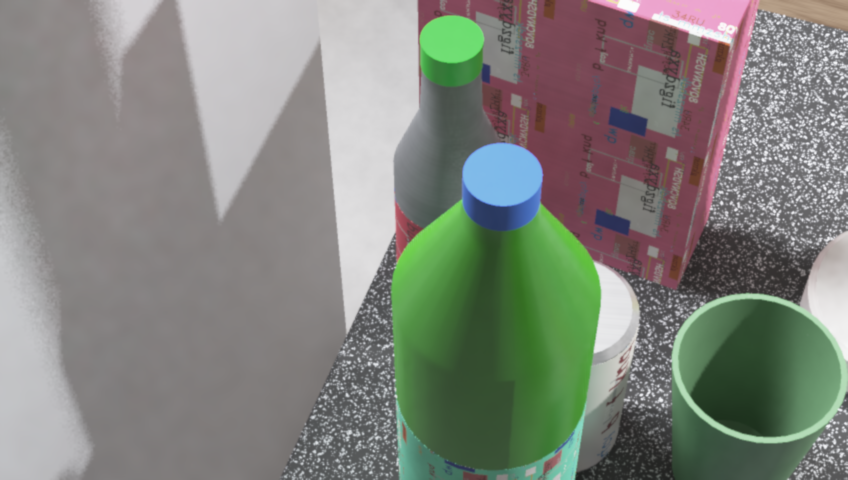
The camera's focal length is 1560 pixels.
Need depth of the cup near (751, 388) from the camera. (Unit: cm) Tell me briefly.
The cup near (751, 388) lies at roughly 85 cm from the camera.
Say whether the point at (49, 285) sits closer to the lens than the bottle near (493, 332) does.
Nope.
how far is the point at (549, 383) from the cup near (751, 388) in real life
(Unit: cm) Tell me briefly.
Going straight from the cup near (751, 388) to the point at (549, 383) covers 25 cm.
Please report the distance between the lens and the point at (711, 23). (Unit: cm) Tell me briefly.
Relative to the camera, the point at (711, 23) sits at a depth of 76 cm.
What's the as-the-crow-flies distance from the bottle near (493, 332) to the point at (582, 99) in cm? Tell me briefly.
The Euclidean distance from the bottle near (493, 332) to the point at (582, 99) measures 25 cm.
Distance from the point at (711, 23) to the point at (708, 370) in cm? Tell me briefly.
Between the point at (708, 370) and the point at (711, 23), the distance is 19 cm.
